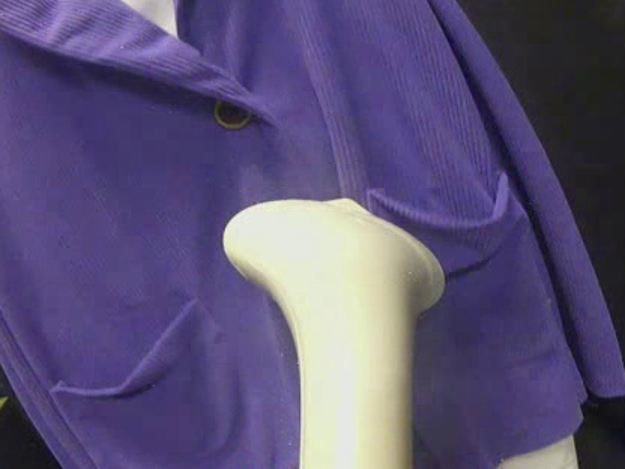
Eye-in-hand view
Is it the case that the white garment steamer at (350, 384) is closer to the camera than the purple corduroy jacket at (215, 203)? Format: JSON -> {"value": true}
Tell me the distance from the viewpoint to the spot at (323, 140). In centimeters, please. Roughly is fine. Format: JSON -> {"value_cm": 28}
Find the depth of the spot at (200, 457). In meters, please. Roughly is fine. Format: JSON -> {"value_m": 0.31}
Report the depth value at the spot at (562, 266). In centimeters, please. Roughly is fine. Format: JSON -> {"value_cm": 32}
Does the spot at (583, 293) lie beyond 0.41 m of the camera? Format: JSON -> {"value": false}
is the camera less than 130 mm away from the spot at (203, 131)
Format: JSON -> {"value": false}
